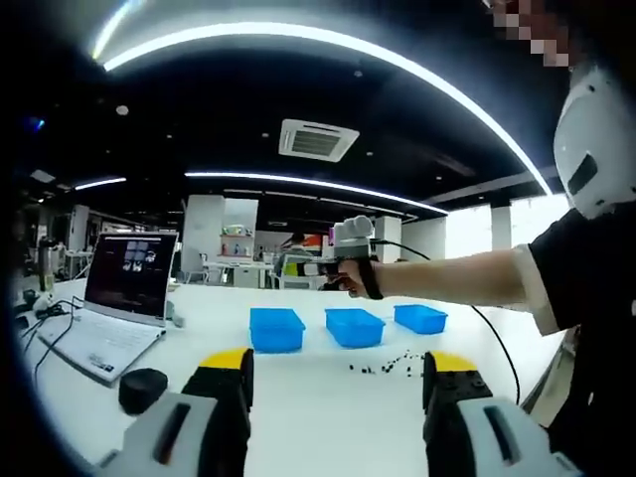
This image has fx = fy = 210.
Looking at the resistors at 390,366 and the long white table at 328,397, the camera sits closer to the long white table.
distance from the spot at pixel 190,221 to the long white table at 328,397 is roughly 526 centimeters
Of the spot at pixel 465,337 and the spot at pixel 320,311, the lower depth value goes to the spot at pixel 465,337.
The camera sees the spot at pixel 453,284 at a depth of 27 centimeters.
Along the camera's viewing axis, the spot at pixel 190,221 is 413 centimeters out.
